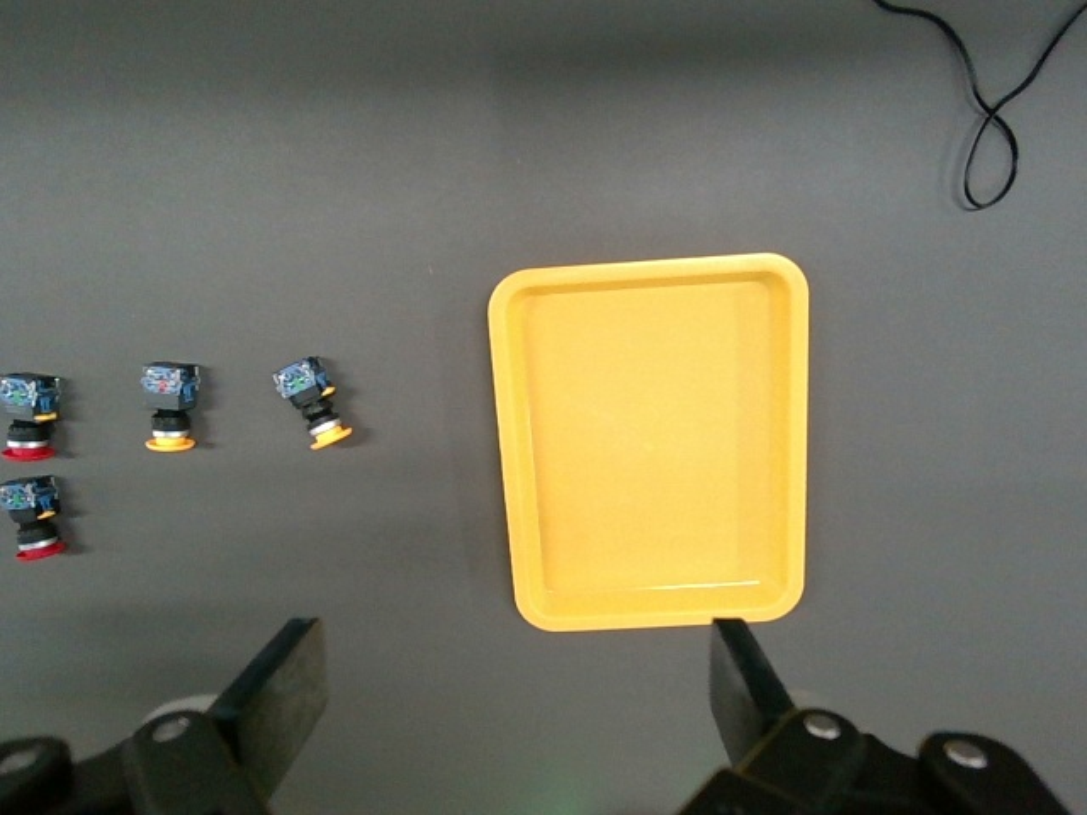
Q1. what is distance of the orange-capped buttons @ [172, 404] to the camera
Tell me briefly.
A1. Somewhere near 59.2 centimetres.

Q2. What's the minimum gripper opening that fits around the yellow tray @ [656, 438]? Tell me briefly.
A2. Approximately 26.8 centimetres.

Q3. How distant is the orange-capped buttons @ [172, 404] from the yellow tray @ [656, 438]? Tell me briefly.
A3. That's roughly 44.0 centimetres.

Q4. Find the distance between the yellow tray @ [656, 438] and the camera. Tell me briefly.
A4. It's roughly 59.9 centimetres from the lens.

